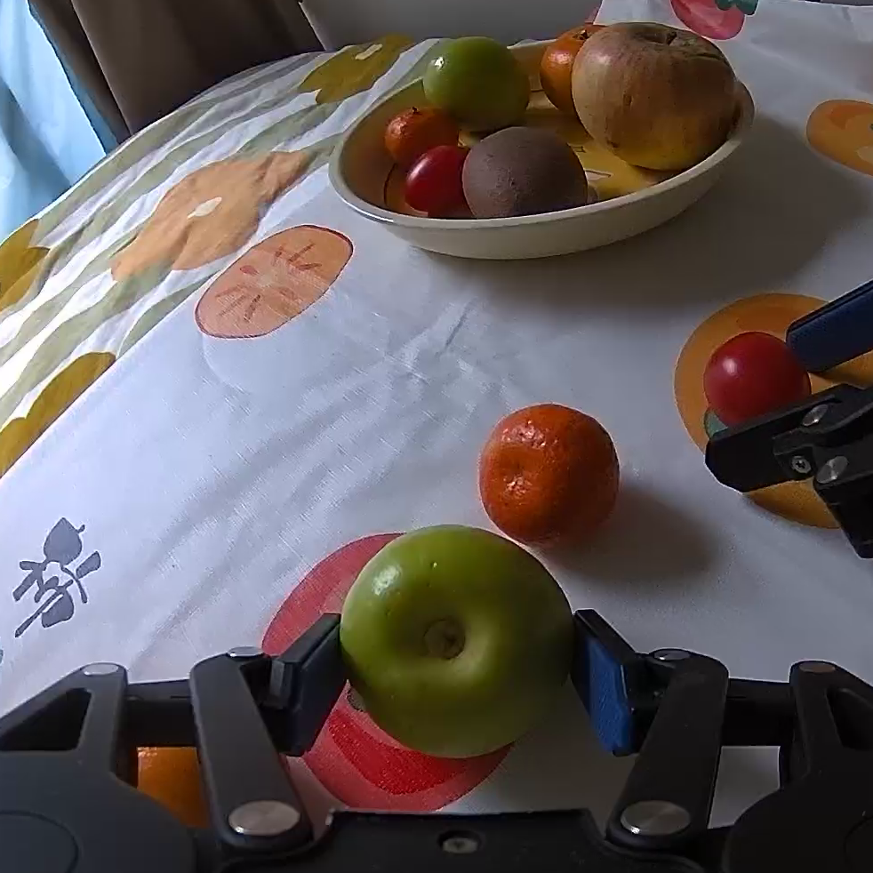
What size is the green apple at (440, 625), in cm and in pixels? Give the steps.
Real size ≈ 4.7 cm
Edges: (372, 557), (535, 720)
Apparent size = √((535 − 372)² + (720 − 557)²) = 231 px
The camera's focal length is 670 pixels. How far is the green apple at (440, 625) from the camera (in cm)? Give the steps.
Distance from the camera = focal length × real size ÷ apparent size = 670 × 4.7 ÷ 231 = 13.6 cm
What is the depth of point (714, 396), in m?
0.183
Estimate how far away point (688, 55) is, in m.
0.214
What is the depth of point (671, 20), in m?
0.368
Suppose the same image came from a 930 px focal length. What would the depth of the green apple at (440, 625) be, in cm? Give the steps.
Distance from the camera = focal length × real size ÷ apparent size = 930 × 4.7 ÷ 231 = 18.9 cm
